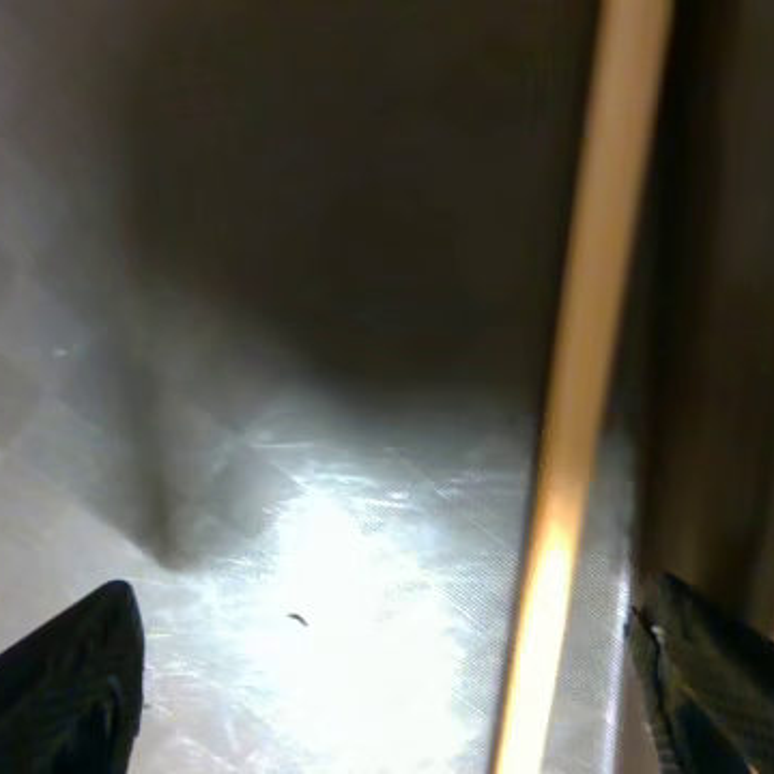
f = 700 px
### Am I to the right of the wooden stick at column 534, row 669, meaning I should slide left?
No

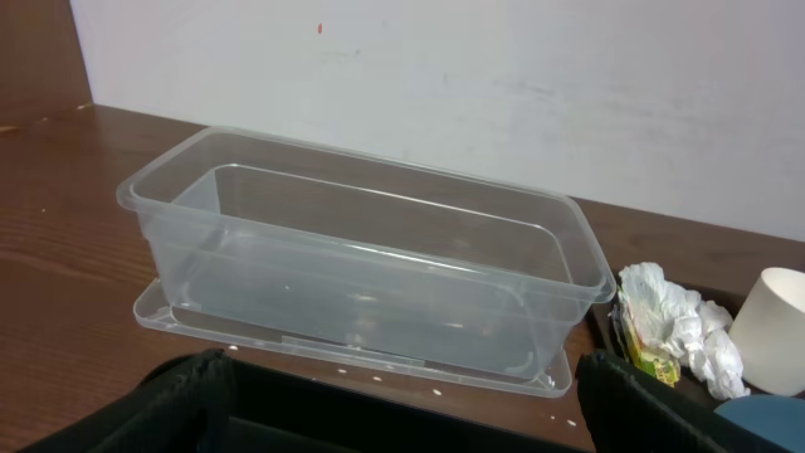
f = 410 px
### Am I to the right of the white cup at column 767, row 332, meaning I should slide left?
No

